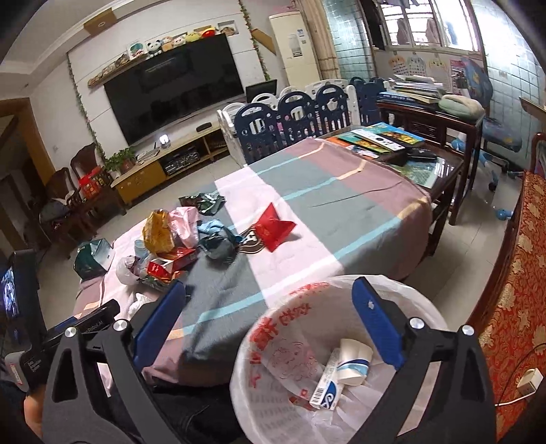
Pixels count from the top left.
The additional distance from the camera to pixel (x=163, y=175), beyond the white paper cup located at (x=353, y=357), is 1.83m.
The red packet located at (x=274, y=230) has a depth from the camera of 0.38m.
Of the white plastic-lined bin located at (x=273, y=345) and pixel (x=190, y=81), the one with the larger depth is pixel (x=190, y=81).
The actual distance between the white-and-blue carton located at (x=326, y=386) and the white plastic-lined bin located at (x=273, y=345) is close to 0.17m.
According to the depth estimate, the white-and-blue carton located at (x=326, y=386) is 0.30m from the camera.
